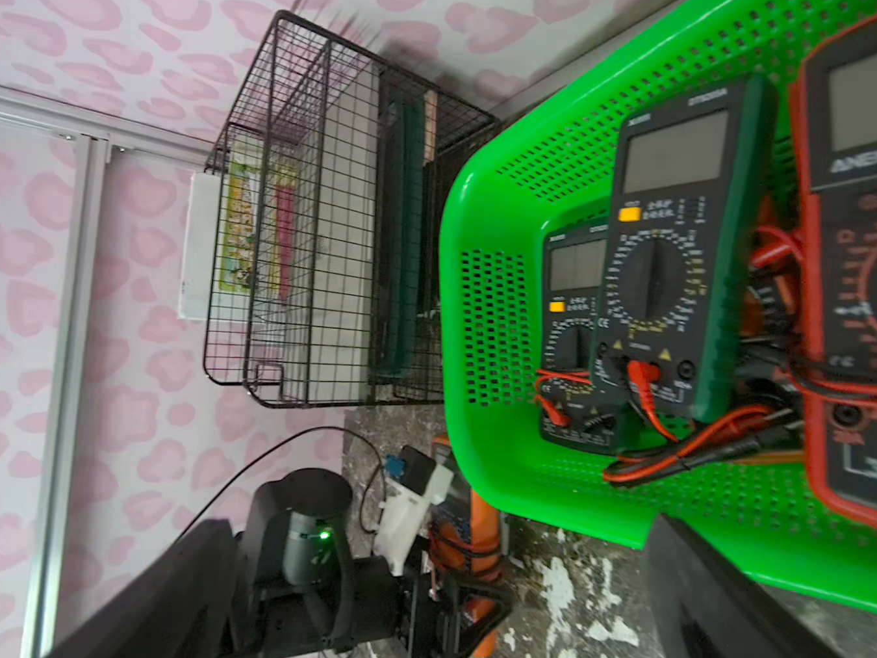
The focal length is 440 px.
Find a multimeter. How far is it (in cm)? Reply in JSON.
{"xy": [696, 144], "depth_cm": 23.8}
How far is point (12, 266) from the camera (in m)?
0.562
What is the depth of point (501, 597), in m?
0.378
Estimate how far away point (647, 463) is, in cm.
25.2
